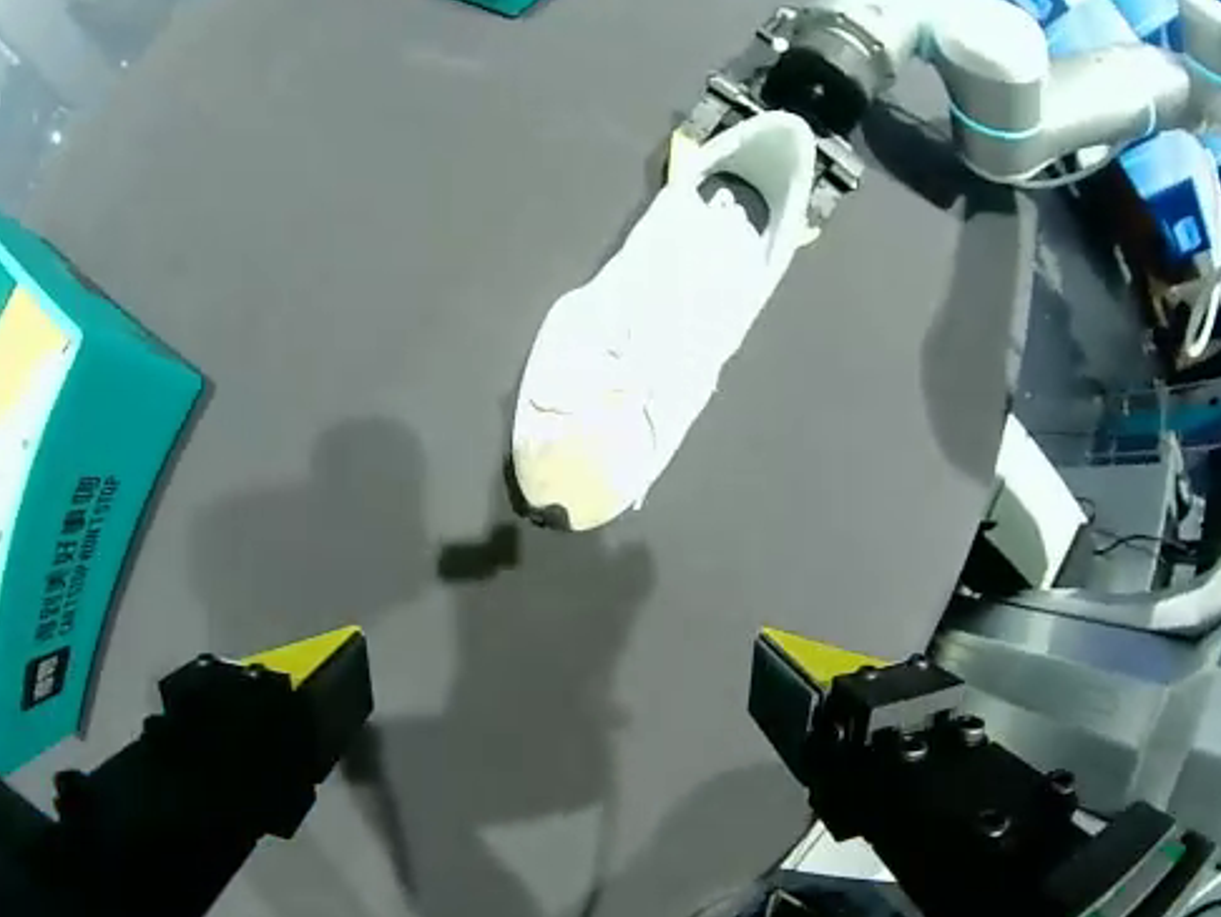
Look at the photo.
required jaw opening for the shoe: 3.6 in
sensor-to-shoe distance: 11.0 in
